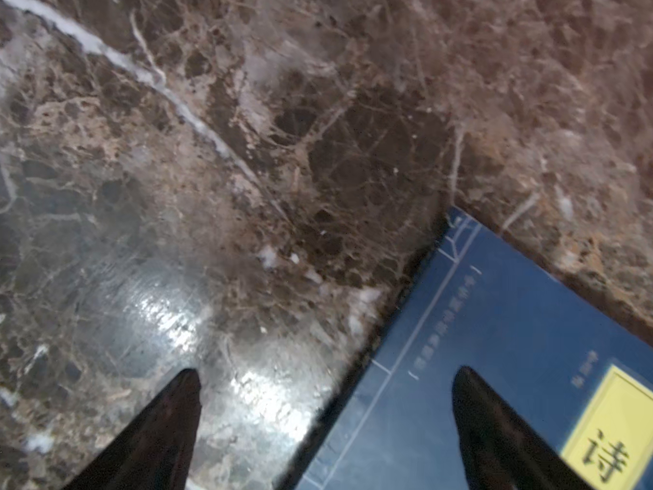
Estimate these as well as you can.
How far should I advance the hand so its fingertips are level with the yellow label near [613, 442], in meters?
About 0.015 m
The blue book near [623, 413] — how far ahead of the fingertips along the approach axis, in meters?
About 0.020 m
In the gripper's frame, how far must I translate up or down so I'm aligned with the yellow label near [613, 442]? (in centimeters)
Down 5.6 cm
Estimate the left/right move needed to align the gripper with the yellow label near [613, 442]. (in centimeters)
Right 12.1 cm
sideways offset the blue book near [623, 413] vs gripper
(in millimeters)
Right 125 mm
